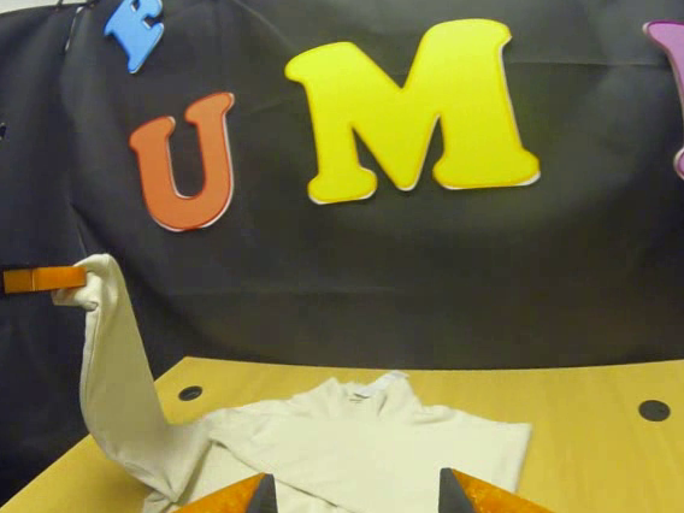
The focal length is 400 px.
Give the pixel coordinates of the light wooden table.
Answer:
(668, 490)

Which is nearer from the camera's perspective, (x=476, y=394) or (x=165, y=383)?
(x=476, y=394)

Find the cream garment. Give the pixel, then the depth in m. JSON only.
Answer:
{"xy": [357, 500], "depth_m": 0.359}

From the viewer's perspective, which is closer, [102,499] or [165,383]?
[102,499]

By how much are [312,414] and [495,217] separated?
0.461 m

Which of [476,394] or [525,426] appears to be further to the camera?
[476,394]

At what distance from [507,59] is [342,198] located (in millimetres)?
367

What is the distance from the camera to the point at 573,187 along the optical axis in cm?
48.6

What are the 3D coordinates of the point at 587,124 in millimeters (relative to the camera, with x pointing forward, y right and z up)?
(449, 346, 231)

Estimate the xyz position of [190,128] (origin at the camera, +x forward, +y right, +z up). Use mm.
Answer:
(695, -299, 298)

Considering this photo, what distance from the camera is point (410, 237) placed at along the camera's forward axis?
0.610m

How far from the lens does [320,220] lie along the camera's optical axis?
65.8cm

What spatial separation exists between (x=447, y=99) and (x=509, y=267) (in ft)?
1.014

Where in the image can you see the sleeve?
(116,381)

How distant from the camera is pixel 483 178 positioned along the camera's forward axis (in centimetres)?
53.6

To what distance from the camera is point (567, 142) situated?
47.0cm

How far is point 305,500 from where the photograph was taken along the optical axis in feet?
1.208

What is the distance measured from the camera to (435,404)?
56.9cm

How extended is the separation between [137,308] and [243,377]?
1.309 ft

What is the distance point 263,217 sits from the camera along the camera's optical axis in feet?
2.293
